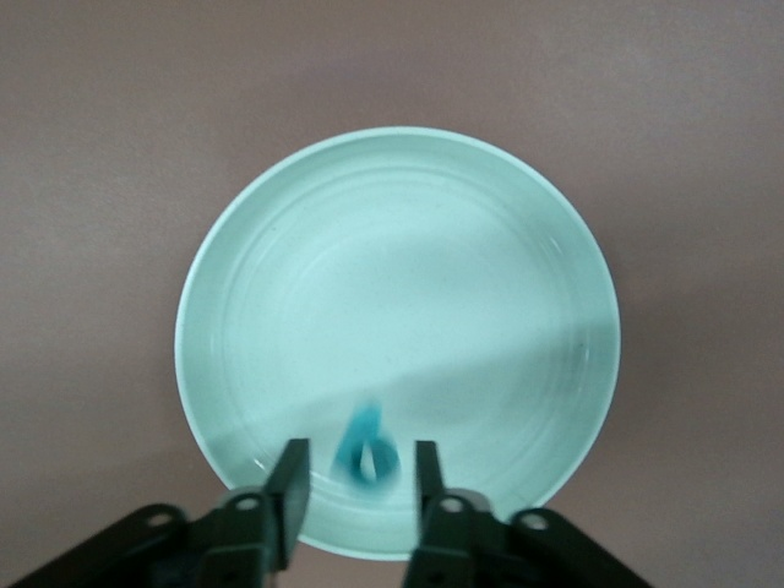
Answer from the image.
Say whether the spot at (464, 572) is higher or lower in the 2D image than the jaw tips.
Lower.
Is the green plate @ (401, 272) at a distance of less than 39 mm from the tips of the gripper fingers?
No.
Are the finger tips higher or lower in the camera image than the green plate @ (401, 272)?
Lower.
